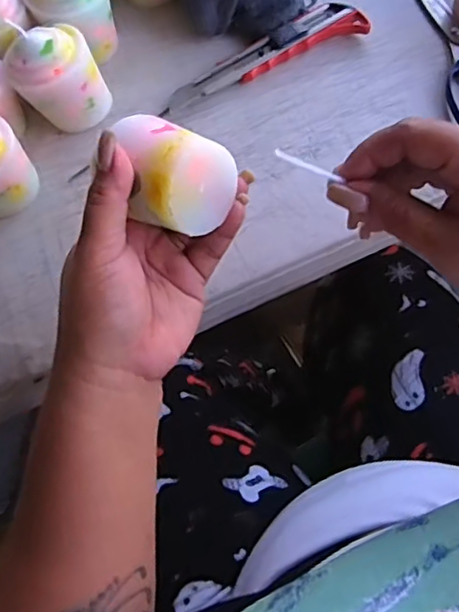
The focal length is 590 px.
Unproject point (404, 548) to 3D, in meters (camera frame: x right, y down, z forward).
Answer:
(0.077, 0.102, 0.268)

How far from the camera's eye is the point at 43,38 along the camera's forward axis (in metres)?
0.381

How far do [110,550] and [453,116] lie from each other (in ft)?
1.161

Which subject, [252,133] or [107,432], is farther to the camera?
[252,133]

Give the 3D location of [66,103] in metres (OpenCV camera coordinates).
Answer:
(-0.114, -0.145, 0.411)

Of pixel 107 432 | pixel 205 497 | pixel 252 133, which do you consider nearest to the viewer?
pixel 107 432

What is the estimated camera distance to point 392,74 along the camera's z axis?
435mm

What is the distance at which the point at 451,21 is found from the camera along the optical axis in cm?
43.9

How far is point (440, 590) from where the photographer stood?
0.248 metres

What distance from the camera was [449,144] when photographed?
232 millimetres

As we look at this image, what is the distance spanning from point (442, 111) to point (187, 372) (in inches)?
14.47

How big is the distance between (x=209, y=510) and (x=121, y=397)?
216 millimetres

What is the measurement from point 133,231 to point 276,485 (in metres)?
0.282

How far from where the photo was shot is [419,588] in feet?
0.827

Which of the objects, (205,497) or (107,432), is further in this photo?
(205,497)

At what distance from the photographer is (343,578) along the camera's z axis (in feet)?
0.880

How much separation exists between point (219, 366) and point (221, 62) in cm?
39.4

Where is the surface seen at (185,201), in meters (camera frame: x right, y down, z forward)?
(-0.021, -0.053, 0.286)

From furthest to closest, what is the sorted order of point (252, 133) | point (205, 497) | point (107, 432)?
point (205, 497) > point (252, 133) > point (107, 432)

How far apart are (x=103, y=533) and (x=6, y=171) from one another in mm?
227

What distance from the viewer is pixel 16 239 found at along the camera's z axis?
1.401 ft

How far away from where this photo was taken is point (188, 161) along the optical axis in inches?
11.09

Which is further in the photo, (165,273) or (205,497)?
(205,497)
